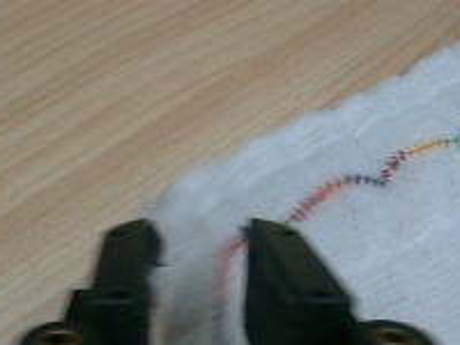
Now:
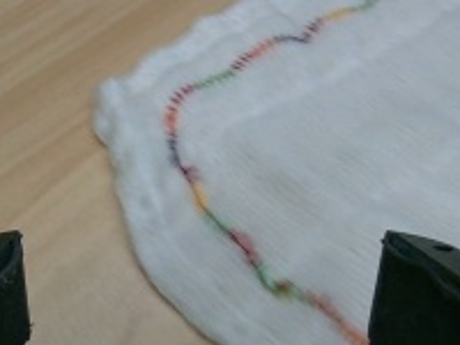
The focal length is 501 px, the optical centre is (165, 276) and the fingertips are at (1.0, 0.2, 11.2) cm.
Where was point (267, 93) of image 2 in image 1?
[334, 257]
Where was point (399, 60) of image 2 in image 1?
out of view
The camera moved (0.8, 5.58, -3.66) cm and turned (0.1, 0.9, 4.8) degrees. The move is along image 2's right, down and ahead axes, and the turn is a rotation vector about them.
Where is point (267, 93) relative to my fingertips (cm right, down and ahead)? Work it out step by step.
Same point in image 1: (334, 257)
Lens distortion: small
With the camera's turn undone = (334, 257) rotated by (-0.1, -0.9, -4.8) degrees = (323, 244)
Shift in y = 244 - 93 = 151 px
Pixels from centre = 244 - 276 = -32 px
Depth = (focal length * move down - pixels from centre * move ahead) / shift = (501 * 5.58 - (-32) * (-3.66)) / 151 = (2795.58 - 117.12) / 151 = 2678.46 / 151 = 17.7 cm
Right of the camera = (x - centre x) * depth / focal length = (267 - 165) * 17.7 / 501 = 3.6 cm
Down from the camera = (y - centre y) * depth / focal length = (93 - 276) * 17.7 / 501 = -6.5 cm
Offset = (right, down, depth) - fingertips = (3.6, -6.5, 17.7) - (1.0, 0.2, 11.2) = (2.6, -6.7, 6.5) cm
If I closed now, would that point be between the fingertips? no
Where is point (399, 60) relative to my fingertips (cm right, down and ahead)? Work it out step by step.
Same point in image 1: out of view, so can't triangulate
Depth by eye ~ 18.1 cm
Right of the camera = (x - centre x) * depth / focal length = (399 - 165) * 18.1 / 501 = 8.5 cm
Down from the camera = (y - centre y) * depth / focal length = (60 - 276) * 18.1 / 501 = -7.8 cm
Offset = (right, down, depth) - fingertips = (8.5, -7.8, 18.1) - (1.0, 0.2, 11.2) = (7.5, -8.0, 6.9) cm
If I closed now, would that point be between the fingertips? no
